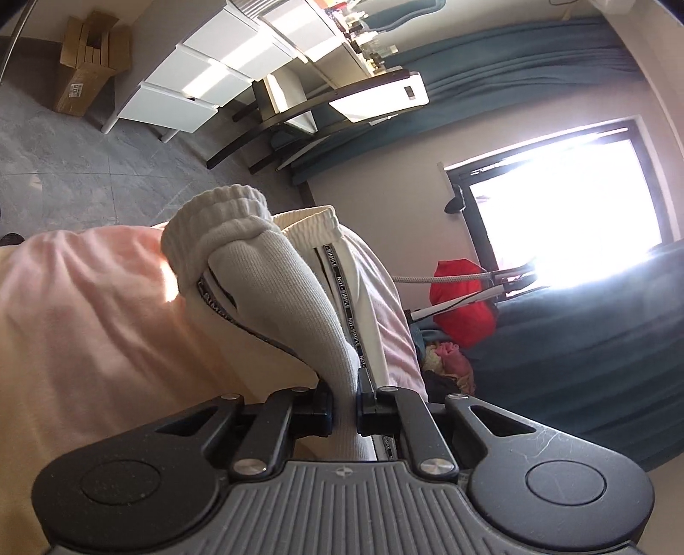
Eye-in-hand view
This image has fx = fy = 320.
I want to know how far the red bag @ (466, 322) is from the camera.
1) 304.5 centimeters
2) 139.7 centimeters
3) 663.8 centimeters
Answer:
2
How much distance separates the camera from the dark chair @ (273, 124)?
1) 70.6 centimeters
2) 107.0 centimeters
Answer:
2
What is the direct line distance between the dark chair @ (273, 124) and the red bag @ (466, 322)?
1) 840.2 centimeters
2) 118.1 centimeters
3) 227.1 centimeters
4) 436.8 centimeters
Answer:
2
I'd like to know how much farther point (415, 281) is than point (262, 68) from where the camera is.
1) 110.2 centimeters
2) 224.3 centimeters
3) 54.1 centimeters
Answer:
3
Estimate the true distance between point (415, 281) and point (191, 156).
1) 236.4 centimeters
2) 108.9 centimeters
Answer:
2
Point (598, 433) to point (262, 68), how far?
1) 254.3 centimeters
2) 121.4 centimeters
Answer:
1
